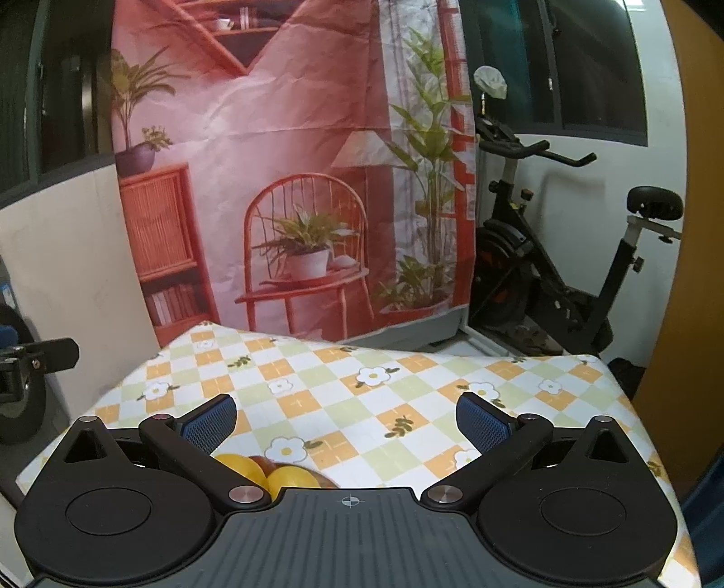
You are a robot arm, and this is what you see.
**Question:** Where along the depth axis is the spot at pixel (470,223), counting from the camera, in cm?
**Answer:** 128 cm.

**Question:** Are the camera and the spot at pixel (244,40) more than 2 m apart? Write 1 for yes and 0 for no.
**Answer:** 0

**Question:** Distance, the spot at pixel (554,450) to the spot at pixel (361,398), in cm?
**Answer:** 44 cm.

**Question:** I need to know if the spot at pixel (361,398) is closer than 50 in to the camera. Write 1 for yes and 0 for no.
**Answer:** 1

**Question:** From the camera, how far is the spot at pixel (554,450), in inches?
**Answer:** 3 in.

